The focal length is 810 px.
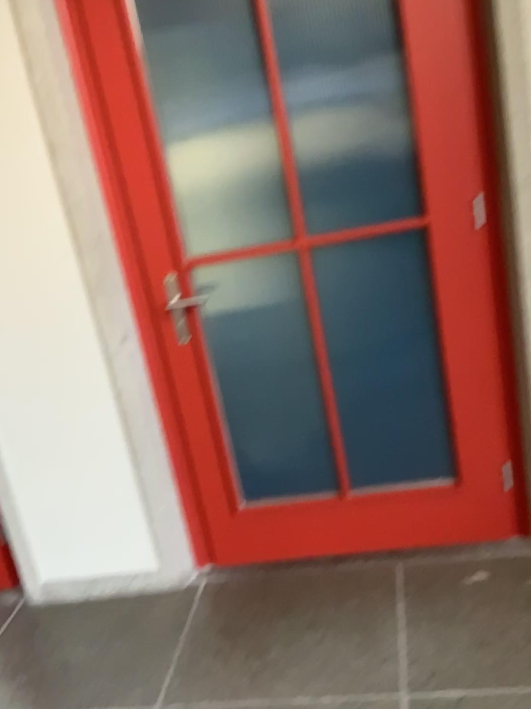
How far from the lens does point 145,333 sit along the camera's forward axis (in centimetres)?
265

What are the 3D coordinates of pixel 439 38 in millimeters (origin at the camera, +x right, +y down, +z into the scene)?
(480, -869, 2282)

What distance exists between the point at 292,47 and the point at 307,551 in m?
1.64

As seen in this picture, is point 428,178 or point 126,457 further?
point 126,457

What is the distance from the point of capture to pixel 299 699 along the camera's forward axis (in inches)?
84.9

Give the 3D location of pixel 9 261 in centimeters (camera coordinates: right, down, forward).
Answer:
(-81, -29, 257)

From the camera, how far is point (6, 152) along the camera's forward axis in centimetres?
247

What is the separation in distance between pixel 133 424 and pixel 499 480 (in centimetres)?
122

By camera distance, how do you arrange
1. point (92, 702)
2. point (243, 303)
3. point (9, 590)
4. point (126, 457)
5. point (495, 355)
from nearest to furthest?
point (92, 702) → point (495, 355) → point (126, 457) → point (9, 590) → point (243, 303)

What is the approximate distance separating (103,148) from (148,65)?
1.06 metres

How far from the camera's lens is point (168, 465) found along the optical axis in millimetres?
2786

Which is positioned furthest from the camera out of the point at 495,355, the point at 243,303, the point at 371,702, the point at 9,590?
the point at 243,303

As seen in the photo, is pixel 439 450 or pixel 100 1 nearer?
pixel 100 1

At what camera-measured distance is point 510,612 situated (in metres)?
2.35

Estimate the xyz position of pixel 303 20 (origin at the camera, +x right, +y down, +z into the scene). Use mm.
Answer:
(108, -945, 2342)

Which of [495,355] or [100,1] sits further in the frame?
[495,355]

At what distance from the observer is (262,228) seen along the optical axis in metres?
3.49

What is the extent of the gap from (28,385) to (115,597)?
2.63 ft

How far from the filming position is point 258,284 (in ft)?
11.5

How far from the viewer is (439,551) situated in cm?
273

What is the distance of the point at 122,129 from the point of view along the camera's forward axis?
2469 millimetres

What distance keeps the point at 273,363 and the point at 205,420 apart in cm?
90

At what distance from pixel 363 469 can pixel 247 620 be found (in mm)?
627
